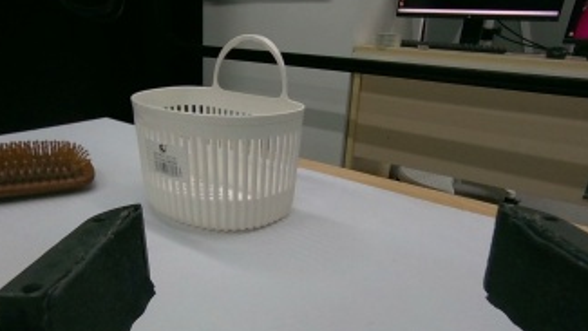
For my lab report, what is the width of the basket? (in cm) Something like 13.8 centimetres.
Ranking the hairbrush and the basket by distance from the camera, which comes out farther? The hairbrush, it's more distant.
